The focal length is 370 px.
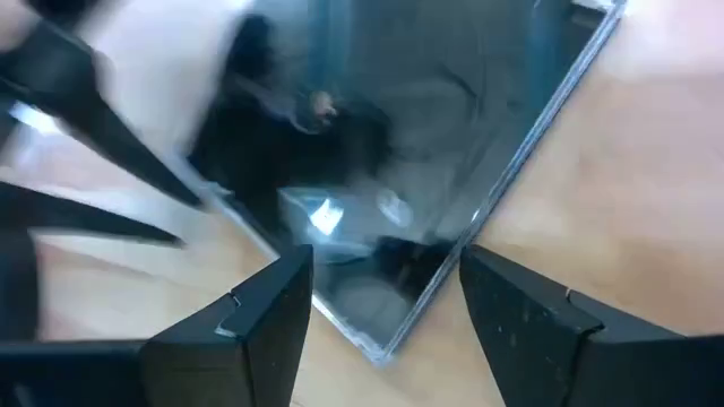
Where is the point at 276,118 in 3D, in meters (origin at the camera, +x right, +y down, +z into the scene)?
(-0.038, -0.038, 0.164)

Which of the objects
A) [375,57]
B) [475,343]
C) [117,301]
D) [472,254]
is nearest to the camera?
[472,254]

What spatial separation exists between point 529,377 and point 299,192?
11.0 cm

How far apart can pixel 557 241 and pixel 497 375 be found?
43mm

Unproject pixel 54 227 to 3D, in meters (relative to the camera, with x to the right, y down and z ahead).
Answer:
(-0.122, 0.010, 0.145)

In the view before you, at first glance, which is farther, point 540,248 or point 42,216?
point 42,216

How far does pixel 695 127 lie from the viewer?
0.293ft

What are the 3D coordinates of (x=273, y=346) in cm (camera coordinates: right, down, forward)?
(-1.7, 2.8, 7.1)

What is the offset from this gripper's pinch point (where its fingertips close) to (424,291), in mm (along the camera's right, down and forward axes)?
(12, 12, 18)

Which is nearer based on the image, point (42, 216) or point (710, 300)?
point (710, 300)

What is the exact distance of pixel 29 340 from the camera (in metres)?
0.28

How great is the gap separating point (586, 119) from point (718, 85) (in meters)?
0.03

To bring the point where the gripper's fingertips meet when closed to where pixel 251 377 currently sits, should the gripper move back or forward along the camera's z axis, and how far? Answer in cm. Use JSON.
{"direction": "back", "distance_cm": 4.8}

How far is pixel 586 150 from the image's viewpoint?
10.2 cm

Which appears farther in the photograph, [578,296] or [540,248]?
[540,248]

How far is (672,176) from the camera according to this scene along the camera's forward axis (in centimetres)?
9.1

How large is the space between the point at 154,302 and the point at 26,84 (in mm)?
125

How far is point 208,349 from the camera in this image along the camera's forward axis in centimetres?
5.1

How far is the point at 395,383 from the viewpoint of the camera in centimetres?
13.1

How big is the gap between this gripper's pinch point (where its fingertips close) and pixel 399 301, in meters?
0.03

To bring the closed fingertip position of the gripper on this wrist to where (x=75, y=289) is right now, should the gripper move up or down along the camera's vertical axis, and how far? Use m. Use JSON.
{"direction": "down", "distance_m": 0.044}

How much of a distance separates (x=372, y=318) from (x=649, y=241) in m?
0.09

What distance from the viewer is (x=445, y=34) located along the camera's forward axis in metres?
0.12

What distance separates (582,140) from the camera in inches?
4.03

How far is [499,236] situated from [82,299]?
0.931 feet

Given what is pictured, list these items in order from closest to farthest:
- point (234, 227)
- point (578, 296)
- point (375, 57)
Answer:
point (578, 296) → point (375, 57) → point (234, 227)

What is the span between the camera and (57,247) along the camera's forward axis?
0.28 metres
